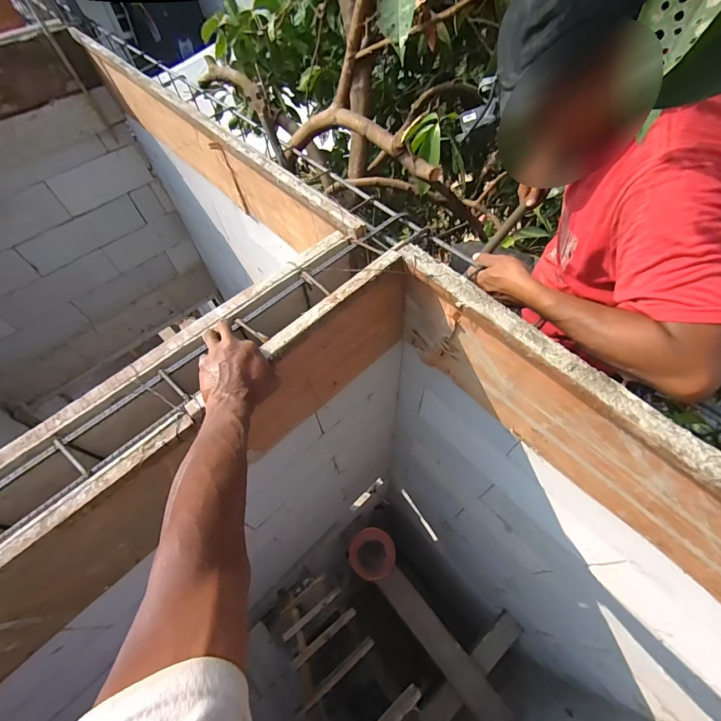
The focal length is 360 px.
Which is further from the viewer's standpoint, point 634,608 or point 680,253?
point 634,608

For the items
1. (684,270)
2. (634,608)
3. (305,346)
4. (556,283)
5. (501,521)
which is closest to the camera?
(684,270)

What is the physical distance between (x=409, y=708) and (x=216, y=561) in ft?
5.511

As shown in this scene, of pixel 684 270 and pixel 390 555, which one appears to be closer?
pixel 684 270

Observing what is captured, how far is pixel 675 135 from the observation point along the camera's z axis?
1.546 ft

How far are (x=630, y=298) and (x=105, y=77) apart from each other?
7.015ft

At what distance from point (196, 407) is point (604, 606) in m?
1.243

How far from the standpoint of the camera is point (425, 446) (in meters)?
1.375

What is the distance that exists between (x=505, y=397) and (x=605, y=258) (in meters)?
0.297

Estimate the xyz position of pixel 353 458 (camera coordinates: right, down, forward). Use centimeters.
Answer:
(-2.6, 36.0, 133.9)

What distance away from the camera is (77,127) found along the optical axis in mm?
1714

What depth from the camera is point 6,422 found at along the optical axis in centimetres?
207.1

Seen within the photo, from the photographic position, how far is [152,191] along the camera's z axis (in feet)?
6.891

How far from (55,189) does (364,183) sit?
4.985 ft

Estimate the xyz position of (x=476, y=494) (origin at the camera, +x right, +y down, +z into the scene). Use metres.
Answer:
(0.399, 0.462, 1.255)

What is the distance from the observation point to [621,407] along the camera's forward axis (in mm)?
499

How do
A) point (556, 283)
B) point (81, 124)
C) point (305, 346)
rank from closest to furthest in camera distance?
point (305, 346)
point (556, 283)
point (81, 124)

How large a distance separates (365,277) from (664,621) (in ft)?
3.449

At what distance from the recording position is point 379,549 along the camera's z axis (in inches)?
83.08

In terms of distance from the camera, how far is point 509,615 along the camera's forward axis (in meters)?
2.020

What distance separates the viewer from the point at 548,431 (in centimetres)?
69.3

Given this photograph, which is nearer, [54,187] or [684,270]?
[684,270]

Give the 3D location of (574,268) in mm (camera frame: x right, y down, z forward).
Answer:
(401, -173, 682)
